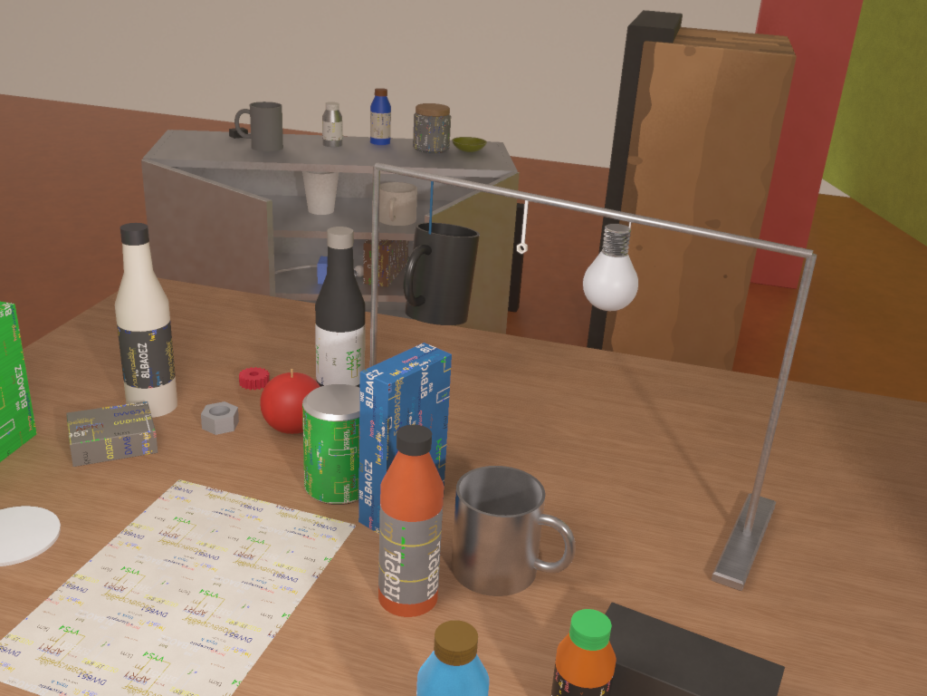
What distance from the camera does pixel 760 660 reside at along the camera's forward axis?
0.75m

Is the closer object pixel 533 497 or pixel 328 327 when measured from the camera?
pixel 533 497

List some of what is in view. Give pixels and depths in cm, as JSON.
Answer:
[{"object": "mug", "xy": [441, 274], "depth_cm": 101.5}]

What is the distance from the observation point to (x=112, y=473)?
1.01 metres

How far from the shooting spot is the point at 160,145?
205.2 centimetres

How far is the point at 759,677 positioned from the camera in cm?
73.4

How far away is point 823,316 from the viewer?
3.39 m

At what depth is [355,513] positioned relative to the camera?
0.97 meters

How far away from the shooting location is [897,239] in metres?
4.27

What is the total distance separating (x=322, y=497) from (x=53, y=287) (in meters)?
2.62

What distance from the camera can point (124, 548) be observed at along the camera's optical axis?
89.9 cm

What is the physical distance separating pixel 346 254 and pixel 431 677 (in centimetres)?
56.2

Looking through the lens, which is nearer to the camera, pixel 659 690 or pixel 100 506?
pixel 659 690

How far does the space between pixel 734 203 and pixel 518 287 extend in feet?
2.69

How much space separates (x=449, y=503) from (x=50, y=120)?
17.157ft

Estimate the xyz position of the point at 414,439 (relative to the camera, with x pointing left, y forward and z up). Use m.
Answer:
(0.041, 0.775, -0.077)

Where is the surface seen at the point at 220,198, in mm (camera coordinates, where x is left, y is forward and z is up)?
(477, 1817, 292)

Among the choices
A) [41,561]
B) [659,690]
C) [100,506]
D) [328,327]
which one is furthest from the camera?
[328,327]
